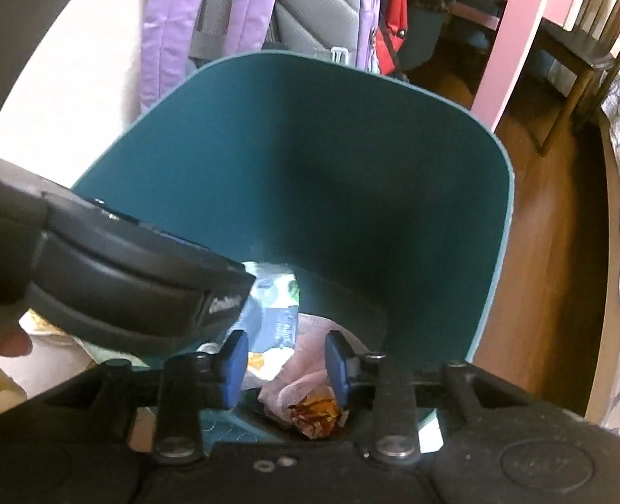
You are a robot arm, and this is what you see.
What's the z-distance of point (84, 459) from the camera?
4.6 cm.
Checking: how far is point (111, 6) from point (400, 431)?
54.4 cm.
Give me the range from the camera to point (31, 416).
5.2 cm.
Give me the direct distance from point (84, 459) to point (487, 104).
69.5 cm.
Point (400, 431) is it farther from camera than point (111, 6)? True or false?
False.
